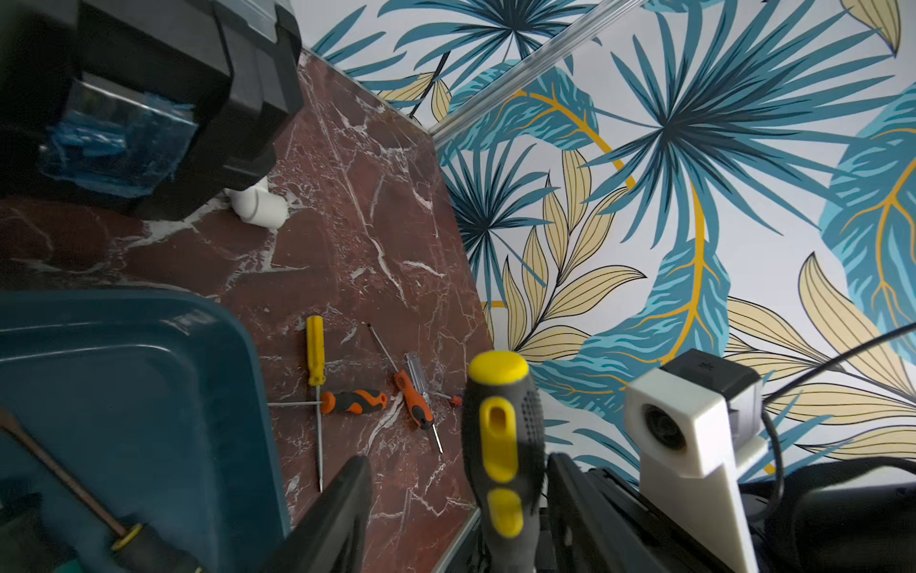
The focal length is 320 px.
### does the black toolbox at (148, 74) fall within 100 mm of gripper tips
No.

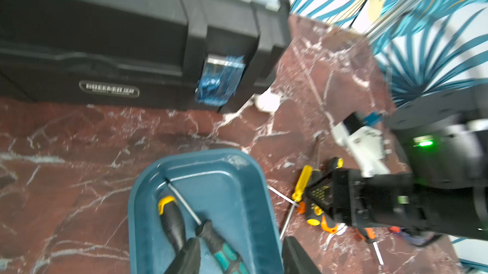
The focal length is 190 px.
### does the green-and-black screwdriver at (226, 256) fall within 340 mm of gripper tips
Yes.

